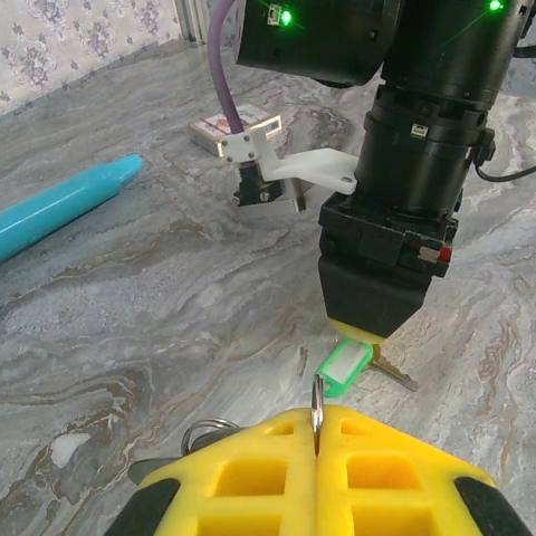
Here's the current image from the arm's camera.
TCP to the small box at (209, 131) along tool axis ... 0.421 m
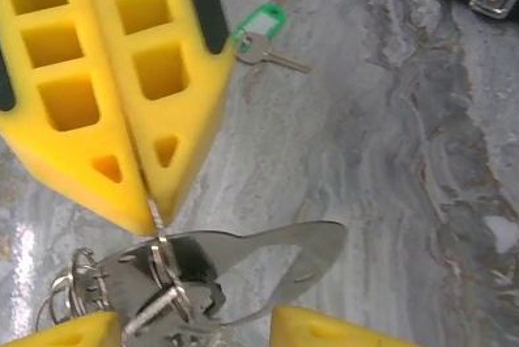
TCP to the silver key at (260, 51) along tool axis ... 0.274 m
